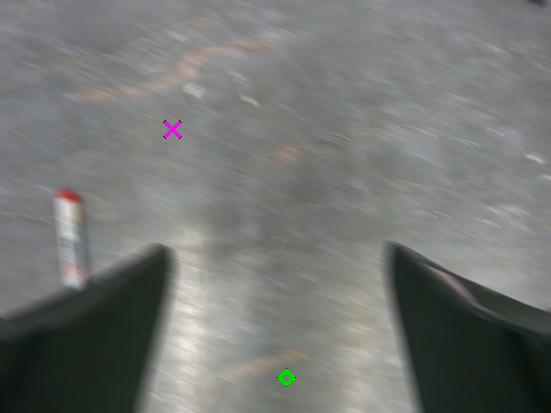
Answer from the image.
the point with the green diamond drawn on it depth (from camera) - 0.31 m
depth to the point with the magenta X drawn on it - 0.31 m
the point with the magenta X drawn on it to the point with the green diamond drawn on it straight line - 0.23 m
